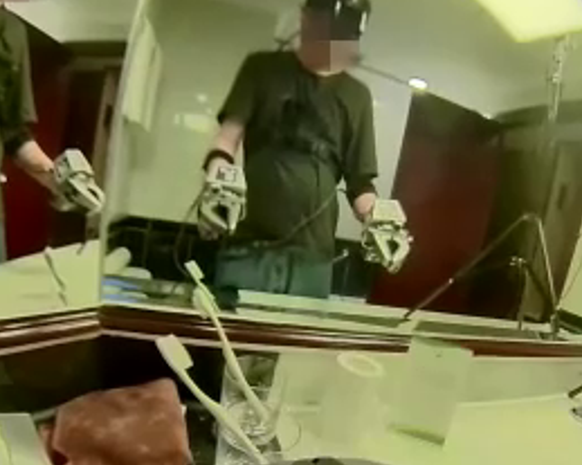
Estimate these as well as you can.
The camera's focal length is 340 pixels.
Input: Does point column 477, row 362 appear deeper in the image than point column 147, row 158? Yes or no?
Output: No
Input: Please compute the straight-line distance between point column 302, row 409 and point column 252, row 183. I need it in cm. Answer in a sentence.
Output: It comes to 75.0 cm.
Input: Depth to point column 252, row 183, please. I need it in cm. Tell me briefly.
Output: Maybe 105.9 cm.
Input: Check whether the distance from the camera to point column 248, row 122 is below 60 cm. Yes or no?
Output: No
